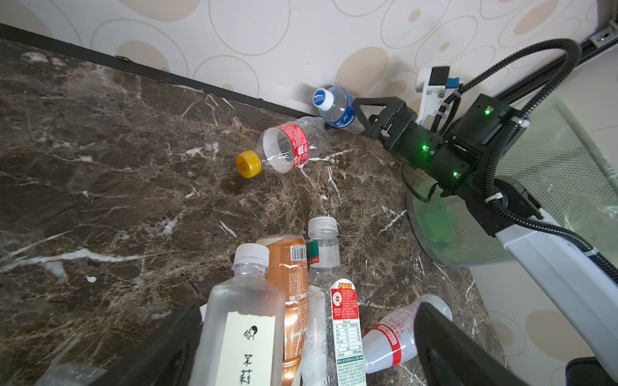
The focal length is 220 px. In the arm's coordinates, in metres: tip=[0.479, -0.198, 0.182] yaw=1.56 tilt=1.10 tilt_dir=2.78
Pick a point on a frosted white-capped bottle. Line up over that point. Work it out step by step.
Frosted white-capped bottle: pixel (239, 355)
Spot straight below the gripper: (244, 321)
Error right in the picture ≈ -0.002 m
Error up in the picture ≈ -0.017 m
Picture right, in the arm's axes = (cos(yaw), sin(yaw)) = (cos(1.56), sin(1.56)) = (0.011, 1.000)
Picture up, in the arm's axes = (-sin(yaw), cos(yaw)) = (-1.000, 0.011)
Move = error right × picture right + error up × picture up = -0.002 × (0.011, 1.000) + (-0.017) × (-1.000, 0.011) = (0.017, -0.002) m
New position = tip + move = (0.479, -0.198) + (0.017, -0.002) = (0.496, -0.200) m
Distance to move = √(0.017² + (-0.002)²) = 0.017 m
Already lined up (within 0.02 m)? 0.017 < 0.02, so yes
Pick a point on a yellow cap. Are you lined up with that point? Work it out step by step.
Yellow cap: pixel (248, 160)
Spot straight below the gripper: (244, 321)
Error right in the picture ≈ -0.001 m
Error up in the picture ≈ 0.158 m
Picture right, in the arm's axes = (cos(yaw), sin(yaw)) = (cos(1.56), sin(1.56)) = (0.011, 1.000)
Picture up, in the arm's axes = (-sin(yaw), cos(yaw)) = (-1.000, 0.011)
Move = error right × picture right + error up × picture up = -0.001 × (0.011, 1.000) + 0.158 × (-1.000, 0.011) = (-0.158, 0.001) m
New position = tip + move = (0.479, -0.198) + (-0.158, 0.001) = (0.321, -0.197) m
Distance to move = √((-0.158)² + 0.001²) = 0.158 m
Lined up (within 0.02 m)? 0.158 ≥ 0.02, so no
